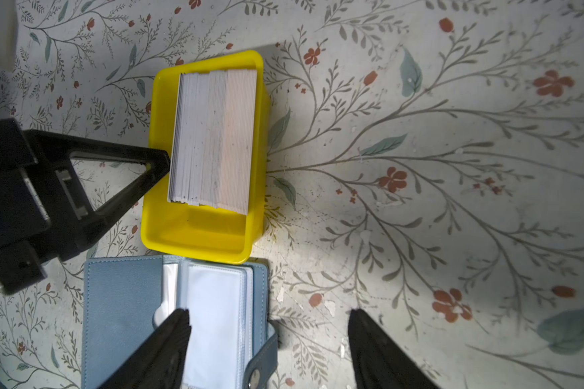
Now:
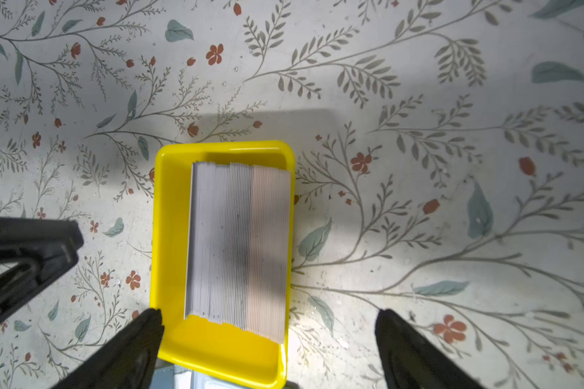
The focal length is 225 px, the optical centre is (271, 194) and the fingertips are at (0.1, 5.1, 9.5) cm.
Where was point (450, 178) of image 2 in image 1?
[384, 51]
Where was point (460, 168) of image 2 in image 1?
[391, 40]
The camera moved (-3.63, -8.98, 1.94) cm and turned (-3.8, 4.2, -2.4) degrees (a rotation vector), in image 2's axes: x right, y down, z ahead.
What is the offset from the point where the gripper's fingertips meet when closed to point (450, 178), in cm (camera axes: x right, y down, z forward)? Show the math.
Same point in image 1: (384, 51)
Lens distortion: small
Corrected for the turn = (384, 51) rotated by (3.8, -4.2, 2.4) degrees = (375, 39)
Parallax in y = 39 - 178 = -139 px
Pixels from centre = 39 - 194 = -155 px
Depth = (focal length * move down - pixels from centre * move ahead) / parallax = (225 * (-8.98) - (-155) * 1.94) / (-139) = (-2020.5 - (-300.7)) / (-139) = -1719.8 / (-139) = 12.4 cm
Right of the camera = (x - centre x) * depth / focal length = (450 - 271) * 12.4 / 225 = 9.9 cm
Down from the camera = (y - centre y) * depth / focal length = (178 - 194) * 12.4 / 225 = -0.9 cm
Offset = (right, down, depth) - fingertips = (9.9, -0.9, 12.4) - (0.1, 5.1, 9.5) = (9.8, -6.0, 2.9) cm
Between the fingers? no
